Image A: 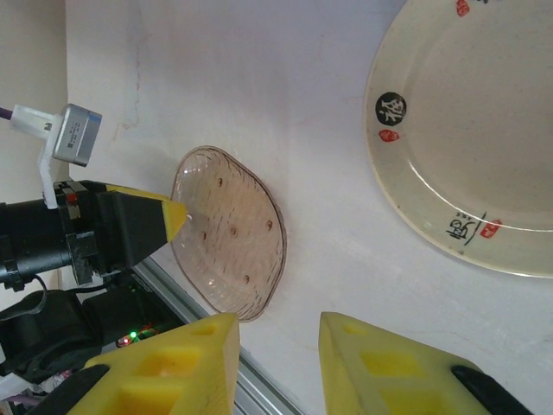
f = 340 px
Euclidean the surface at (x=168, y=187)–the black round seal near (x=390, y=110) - 10 inches
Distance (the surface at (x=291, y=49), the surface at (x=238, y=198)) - 5 inches
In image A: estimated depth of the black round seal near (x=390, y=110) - 7 inches
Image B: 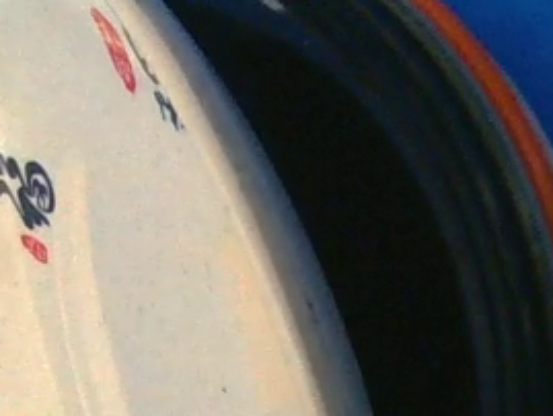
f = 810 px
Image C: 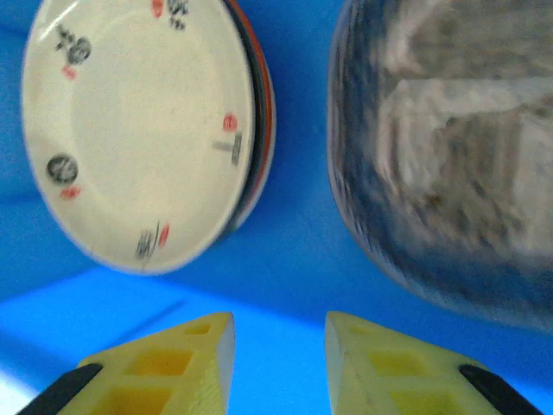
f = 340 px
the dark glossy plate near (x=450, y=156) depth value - 5 inches
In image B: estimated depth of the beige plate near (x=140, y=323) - 6 inches
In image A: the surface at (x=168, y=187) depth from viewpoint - 14 inches
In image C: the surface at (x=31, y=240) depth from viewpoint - 8 inches
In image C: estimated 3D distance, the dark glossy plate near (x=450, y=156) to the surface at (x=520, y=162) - 1 inch
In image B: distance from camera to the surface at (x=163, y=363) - 6 inches
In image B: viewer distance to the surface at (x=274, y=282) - 3 inches
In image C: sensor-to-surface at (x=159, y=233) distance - 7 inches
